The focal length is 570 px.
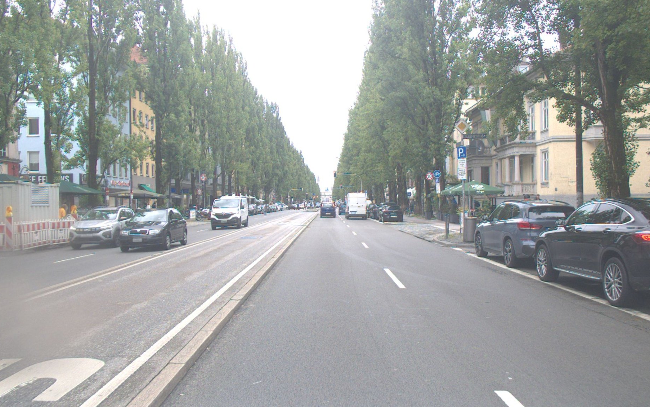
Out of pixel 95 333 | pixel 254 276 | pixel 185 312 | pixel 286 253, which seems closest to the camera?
pixel 95 333

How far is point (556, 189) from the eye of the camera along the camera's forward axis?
40.4 m

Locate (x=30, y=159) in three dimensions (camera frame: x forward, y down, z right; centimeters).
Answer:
(5136, -376, -2662)

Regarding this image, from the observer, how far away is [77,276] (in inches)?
497

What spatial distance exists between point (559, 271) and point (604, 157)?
979 centimetres

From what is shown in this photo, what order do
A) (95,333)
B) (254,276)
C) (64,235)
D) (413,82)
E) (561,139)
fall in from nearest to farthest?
(95,333), (254,276), (64,235), (561,139), (413,82)

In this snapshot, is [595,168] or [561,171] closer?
[595,168]

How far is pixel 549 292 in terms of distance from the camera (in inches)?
393

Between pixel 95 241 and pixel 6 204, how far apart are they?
3.32 meters

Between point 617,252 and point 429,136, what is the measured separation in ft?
136

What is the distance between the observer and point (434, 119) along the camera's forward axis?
46869 millimetres

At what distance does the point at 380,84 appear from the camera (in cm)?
4745

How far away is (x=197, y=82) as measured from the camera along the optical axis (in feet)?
209

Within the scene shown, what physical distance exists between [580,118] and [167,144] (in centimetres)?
4128

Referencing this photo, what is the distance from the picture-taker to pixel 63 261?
55.3 feet

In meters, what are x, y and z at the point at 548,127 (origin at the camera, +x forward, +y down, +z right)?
(41.56, -5.31, 16.40)

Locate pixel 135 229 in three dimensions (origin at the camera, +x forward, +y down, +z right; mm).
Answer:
(19461, 856, -6477)

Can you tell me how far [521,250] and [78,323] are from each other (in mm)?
10163

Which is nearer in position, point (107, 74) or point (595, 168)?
point (595, 168)

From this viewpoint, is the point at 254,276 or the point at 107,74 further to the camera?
the point at 107,74

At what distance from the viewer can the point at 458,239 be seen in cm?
2218

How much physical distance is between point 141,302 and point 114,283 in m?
2.60

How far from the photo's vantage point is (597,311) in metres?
8.23
